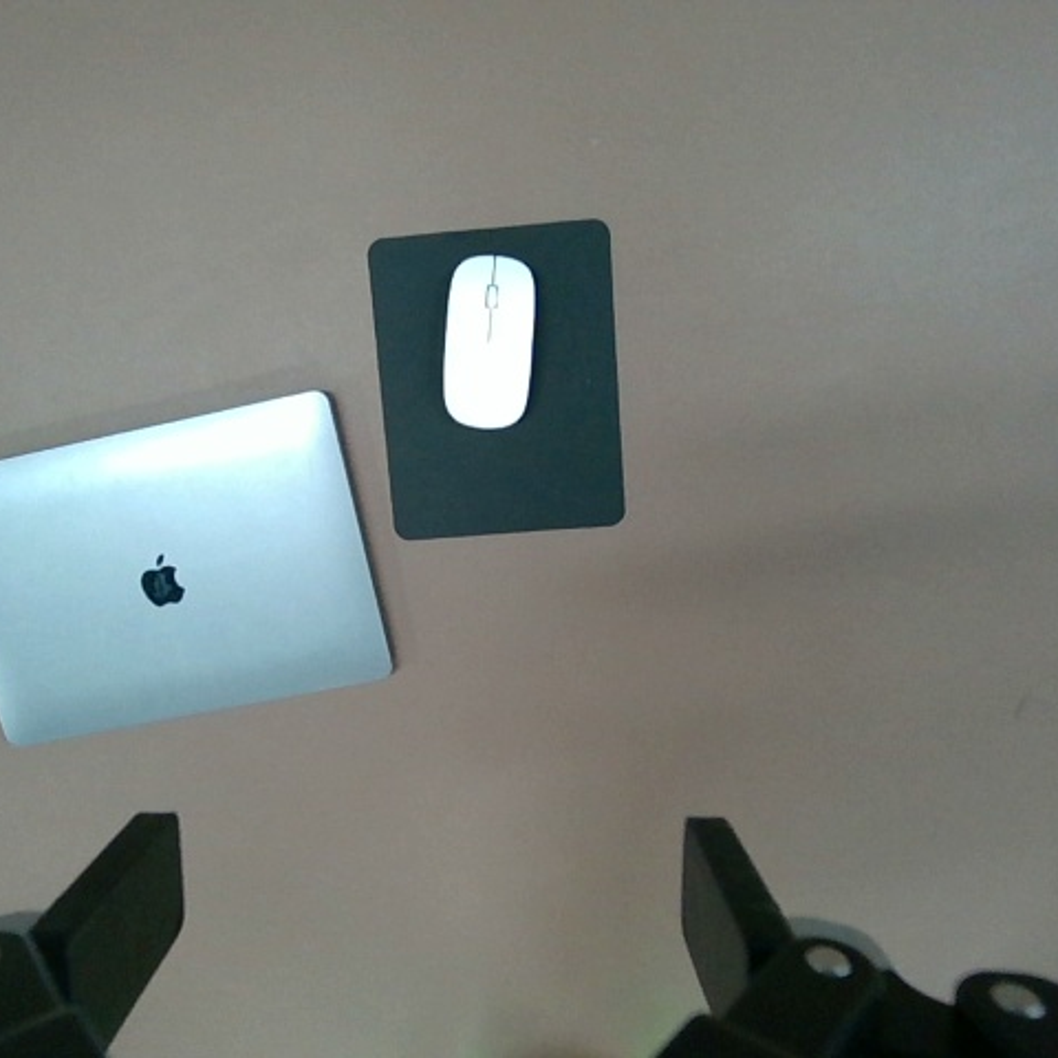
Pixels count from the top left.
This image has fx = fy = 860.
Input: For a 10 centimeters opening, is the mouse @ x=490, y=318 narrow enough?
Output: yes
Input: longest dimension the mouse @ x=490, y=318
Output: 11.4 centimeters
